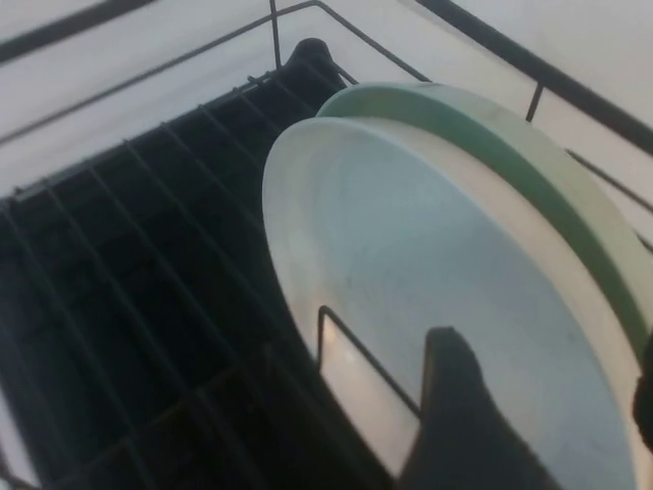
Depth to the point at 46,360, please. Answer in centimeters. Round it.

37

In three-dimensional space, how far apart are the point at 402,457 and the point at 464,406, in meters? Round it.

0.23

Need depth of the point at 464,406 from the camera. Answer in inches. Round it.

3

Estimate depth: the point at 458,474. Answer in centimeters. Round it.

7

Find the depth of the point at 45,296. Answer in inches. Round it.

16

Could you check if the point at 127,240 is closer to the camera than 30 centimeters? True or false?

False

